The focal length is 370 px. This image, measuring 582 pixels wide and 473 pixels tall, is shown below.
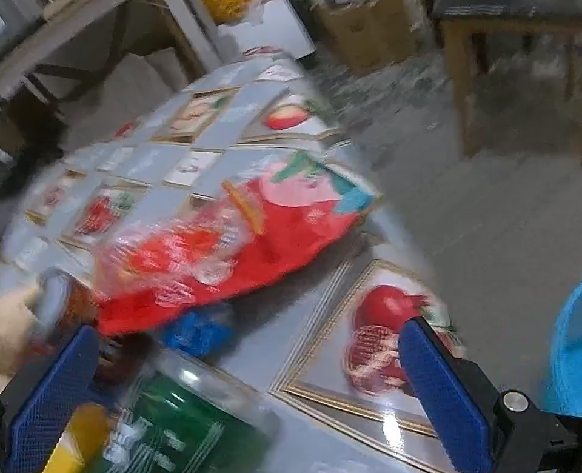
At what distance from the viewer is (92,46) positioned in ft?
4.514

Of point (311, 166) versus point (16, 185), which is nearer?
point (311, 166)

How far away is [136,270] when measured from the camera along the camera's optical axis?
0.266 m

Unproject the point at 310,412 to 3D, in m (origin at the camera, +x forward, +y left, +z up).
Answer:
(0.205, -0.014, -0.105)

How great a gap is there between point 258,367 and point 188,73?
50.46 inches

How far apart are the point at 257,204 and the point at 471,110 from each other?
3.193 feet

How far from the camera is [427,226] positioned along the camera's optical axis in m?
0.835

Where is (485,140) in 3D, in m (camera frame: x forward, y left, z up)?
(0.917, -0.549, 0.256)

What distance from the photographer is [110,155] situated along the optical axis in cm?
58.6

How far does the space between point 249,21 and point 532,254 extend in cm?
135.4

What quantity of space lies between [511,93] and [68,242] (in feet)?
4.076

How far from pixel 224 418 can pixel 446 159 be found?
93.6 cm

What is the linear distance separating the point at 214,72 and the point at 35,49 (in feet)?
1.322

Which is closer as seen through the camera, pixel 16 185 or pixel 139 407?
pixel 139 407

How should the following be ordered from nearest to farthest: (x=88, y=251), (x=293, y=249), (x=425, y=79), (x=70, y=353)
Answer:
1. (x=70, y=353)
2. (x=293, y=249)
3. (x=88, y=251)
4. (x=425, y=79)

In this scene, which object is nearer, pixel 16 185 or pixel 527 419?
pixel 527 419

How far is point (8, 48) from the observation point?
22.93 inches

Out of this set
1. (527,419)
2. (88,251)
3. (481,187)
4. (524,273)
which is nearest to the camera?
(527,419)

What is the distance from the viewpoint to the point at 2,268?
482 millimetres

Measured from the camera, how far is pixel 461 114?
81.2 centimetres

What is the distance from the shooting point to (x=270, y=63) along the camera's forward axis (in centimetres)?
55.6

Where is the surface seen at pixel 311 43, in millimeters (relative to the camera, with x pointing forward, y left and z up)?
(1459, -106, 828)

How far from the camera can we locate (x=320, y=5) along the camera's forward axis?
48.39 inches
